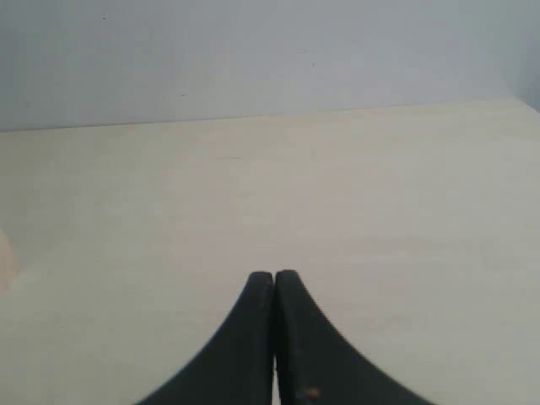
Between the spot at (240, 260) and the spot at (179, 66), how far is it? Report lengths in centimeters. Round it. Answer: 36 centimeters
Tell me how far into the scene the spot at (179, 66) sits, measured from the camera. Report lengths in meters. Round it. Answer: 0.63 meters
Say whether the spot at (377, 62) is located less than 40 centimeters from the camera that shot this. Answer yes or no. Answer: no
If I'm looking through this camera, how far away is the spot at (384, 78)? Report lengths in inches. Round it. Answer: 26 inches
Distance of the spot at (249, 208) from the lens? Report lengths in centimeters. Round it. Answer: 46 centimeters
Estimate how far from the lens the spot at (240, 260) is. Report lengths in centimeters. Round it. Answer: 39 centimeters
